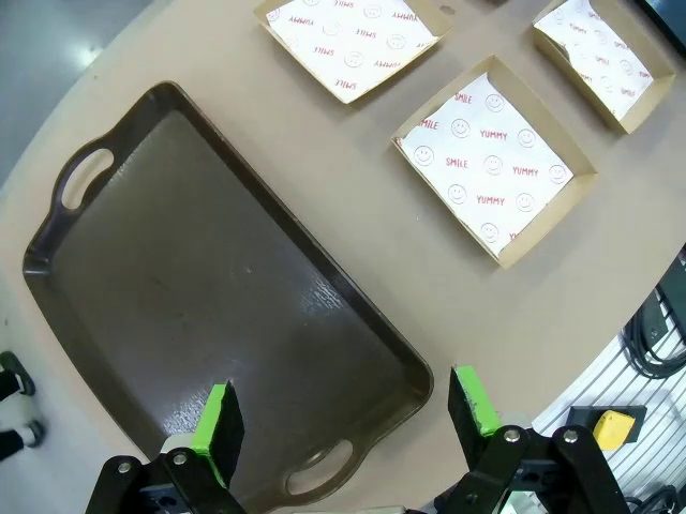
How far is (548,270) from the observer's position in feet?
1.06

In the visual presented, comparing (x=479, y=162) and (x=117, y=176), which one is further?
(x=117, y=176)

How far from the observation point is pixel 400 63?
1.070 ft

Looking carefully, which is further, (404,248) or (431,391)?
(404,248)

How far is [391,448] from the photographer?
33.5 cm

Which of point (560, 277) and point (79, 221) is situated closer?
point (560, 277)

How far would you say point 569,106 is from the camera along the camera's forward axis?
1.041 feet

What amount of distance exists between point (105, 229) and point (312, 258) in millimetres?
225

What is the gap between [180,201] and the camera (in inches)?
13.57

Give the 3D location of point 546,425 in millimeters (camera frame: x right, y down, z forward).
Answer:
(284, 229, 459)

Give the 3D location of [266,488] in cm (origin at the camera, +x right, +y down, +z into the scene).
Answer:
(-7.8, 23.0, 34.4)

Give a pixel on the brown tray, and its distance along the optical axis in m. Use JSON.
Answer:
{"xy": [205, 290], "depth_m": 0.344}

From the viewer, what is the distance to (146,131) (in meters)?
0.35

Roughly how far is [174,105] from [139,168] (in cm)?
7.2

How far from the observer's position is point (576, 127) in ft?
1.04

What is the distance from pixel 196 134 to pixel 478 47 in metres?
0.29

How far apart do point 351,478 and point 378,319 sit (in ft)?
0.54

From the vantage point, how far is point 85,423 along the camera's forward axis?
1.189 feet
